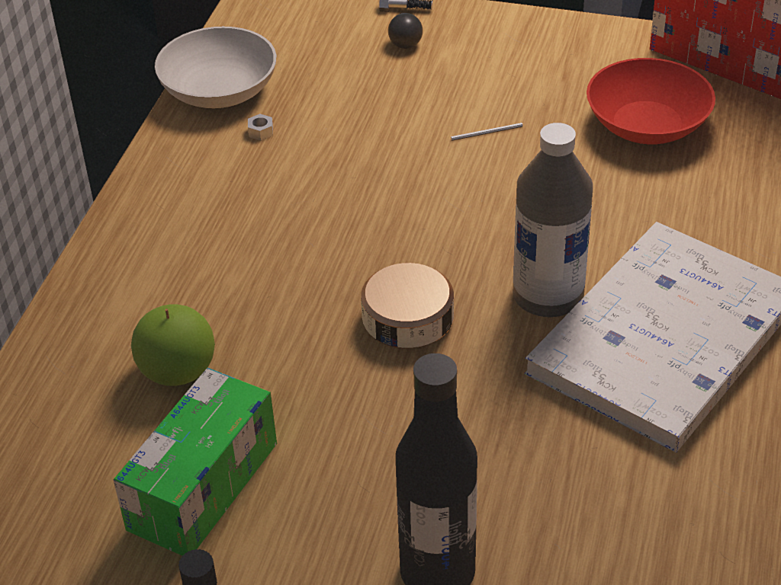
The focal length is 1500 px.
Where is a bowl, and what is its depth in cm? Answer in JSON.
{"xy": [650, 100], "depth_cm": 161.9}
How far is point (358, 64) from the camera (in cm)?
169.2
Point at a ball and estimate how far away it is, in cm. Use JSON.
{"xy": [405, 30], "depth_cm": 168.2}
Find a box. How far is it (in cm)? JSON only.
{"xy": [196, 461], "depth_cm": 119.2}
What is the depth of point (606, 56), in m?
1.69
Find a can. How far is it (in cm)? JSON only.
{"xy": [407, 305], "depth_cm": 135.9}
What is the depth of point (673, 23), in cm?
165.2
